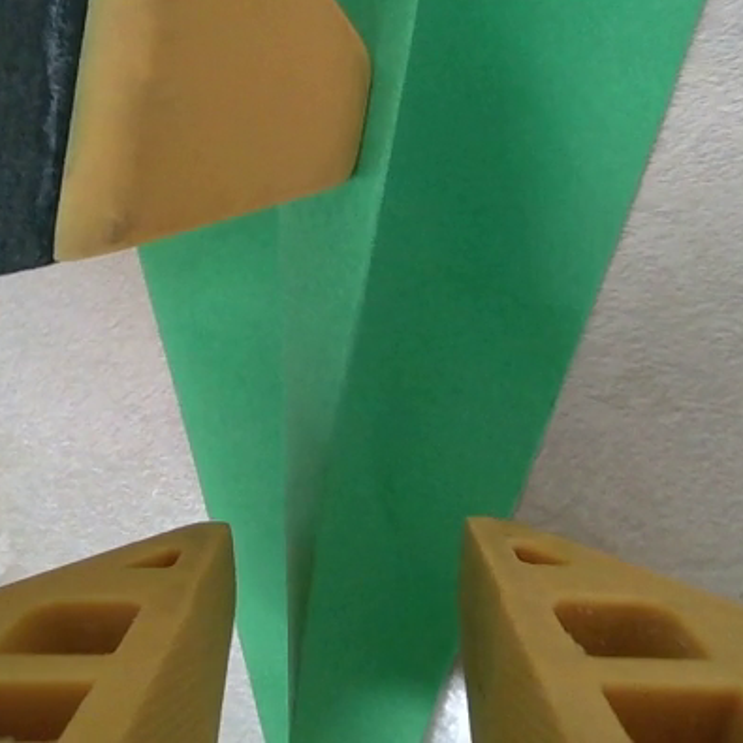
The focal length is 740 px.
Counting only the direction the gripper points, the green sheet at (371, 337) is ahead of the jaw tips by 1.1 in.
